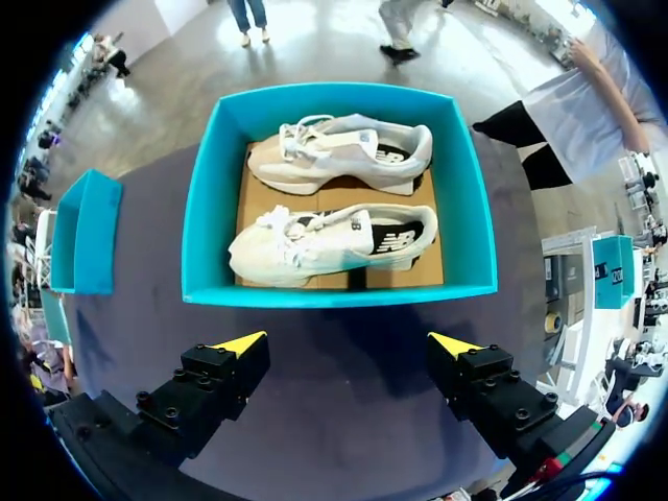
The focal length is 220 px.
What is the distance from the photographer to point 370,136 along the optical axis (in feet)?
0.896

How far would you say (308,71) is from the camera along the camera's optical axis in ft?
4.316

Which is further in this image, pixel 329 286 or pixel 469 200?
pixel 329 286

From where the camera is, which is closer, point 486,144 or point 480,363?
point 480,363

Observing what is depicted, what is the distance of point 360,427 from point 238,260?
359 mm

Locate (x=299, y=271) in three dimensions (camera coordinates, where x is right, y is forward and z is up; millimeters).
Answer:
(-61, 268, -19)

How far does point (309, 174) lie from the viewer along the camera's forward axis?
11.72 inches

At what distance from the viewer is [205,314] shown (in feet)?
1.065

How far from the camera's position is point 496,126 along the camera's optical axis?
0.619 m

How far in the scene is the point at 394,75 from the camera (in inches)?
53.42

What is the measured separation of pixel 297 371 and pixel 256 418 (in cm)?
14.7

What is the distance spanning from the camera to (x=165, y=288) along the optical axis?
1.058 feet

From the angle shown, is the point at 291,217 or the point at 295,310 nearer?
the point at 291,217

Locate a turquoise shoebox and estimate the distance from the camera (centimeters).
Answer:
(204, 209), 23.9 centimeters

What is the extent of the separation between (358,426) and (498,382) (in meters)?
0.373

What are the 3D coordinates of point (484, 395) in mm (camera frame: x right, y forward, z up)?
(47, 54, -48)

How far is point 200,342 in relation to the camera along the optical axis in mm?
317

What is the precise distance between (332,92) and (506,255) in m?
0.442
